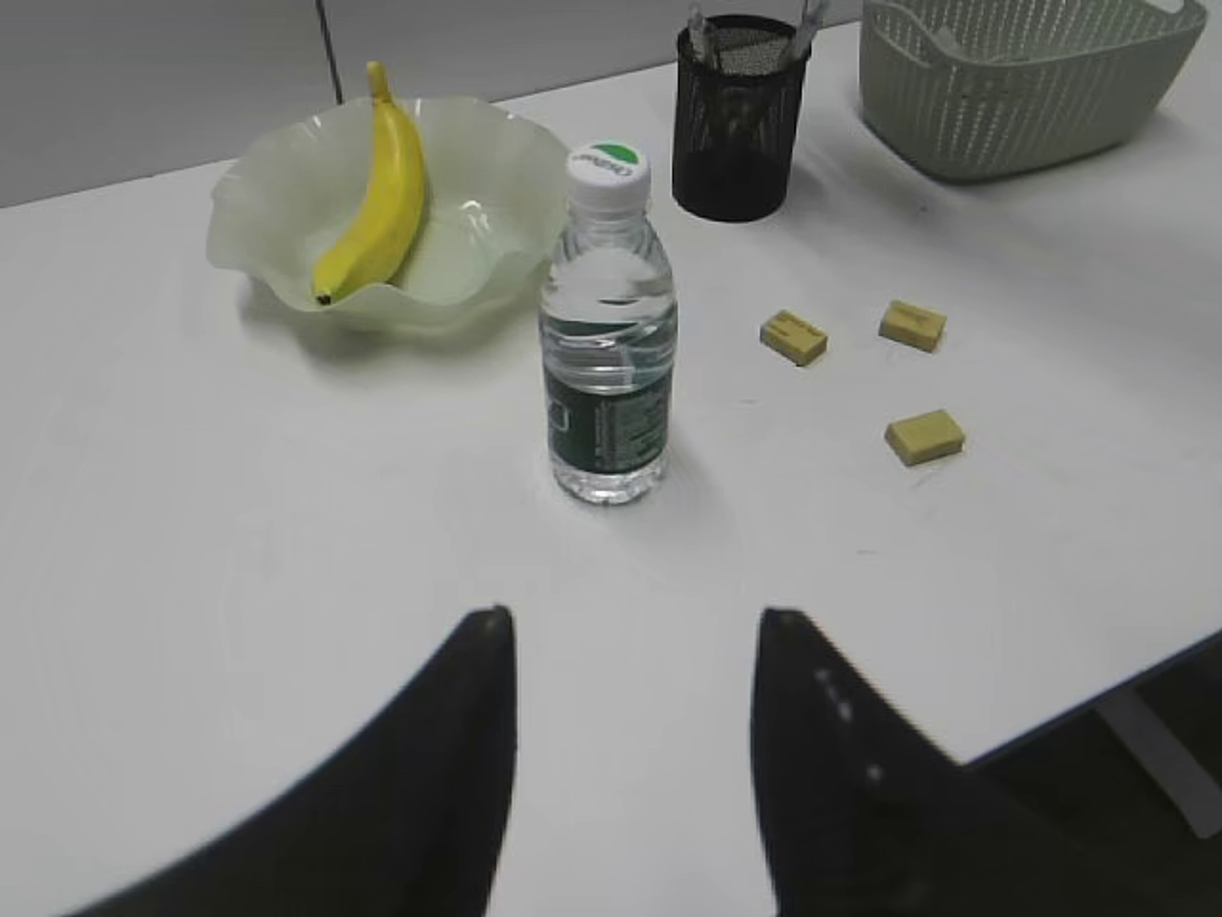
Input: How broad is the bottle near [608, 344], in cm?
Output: roughly 5.7 centimeters
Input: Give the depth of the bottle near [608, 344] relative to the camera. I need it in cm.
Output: Around 37.6 centimeters.
